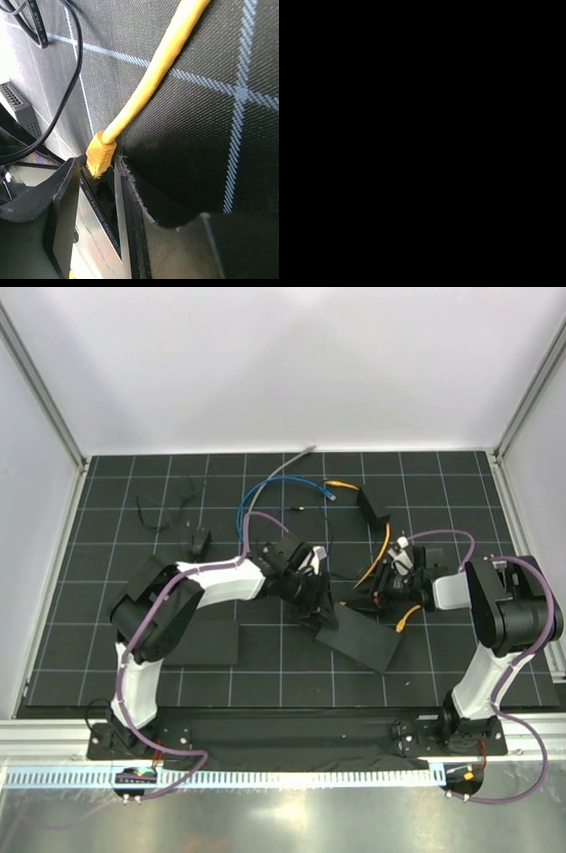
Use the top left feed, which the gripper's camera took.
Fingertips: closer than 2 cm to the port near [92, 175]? yes
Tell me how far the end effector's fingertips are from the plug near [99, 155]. around 0.5 in
